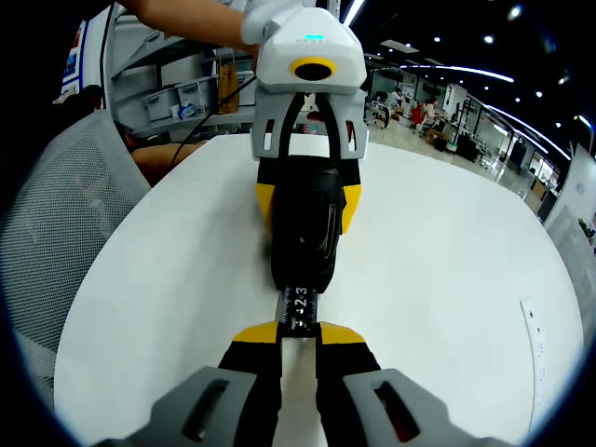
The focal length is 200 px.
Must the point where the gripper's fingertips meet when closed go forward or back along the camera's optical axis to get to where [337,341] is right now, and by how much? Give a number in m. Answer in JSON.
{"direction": "back", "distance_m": 0.041}

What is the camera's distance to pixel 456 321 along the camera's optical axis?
0.129 m

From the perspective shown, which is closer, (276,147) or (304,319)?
(304,319)

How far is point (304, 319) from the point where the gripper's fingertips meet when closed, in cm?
0.7

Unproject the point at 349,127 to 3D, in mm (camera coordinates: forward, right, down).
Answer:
(156, 42, -94)

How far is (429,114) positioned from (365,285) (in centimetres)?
505.0

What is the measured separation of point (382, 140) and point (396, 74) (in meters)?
3.177

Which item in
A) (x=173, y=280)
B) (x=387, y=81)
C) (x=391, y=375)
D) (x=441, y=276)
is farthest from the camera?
(x=387, y=81)

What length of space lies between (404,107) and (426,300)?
5.318 m

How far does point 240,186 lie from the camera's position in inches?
10.27

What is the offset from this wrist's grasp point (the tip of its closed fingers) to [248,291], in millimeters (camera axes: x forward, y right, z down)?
(24, -49, -13)

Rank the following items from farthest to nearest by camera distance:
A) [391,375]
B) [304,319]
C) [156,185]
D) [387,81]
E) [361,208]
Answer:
[387,81]
[156,185]
[361,208]
[304,319]
[391,375]

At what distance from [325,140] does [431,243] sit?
340 mm

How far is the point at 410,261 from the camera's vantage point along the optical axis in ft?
0.595

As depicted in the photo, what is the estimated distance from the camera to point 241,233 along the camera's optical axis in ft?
0.643

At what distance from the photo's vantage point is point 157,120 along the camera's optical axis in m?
1.019

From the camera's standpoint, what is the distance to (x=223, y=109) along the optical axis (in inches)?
32.21

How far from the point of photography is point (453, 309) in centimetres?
13.8

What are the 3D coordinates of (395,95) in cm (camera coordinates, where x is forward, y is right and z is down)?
(359.4, 225.2, -333.6)

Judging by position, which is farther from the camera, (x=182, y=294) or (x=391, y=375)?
(x=182, y=294)

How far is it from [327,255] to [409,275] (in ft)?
0.331

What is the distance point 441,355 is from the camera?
0.108 metres

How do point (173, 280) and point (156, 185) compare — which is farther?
point (156, 185)

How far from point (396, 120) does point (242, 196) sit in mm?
5360

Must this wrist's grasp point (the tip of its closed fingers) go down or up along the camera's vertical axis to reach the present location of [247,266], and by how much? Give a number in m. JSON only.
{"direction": "up", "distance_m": 0.030}

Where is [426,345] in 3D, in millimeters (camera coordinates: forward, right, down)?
(116, 100, 93)

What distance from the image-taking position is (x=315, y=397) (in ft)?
0.307
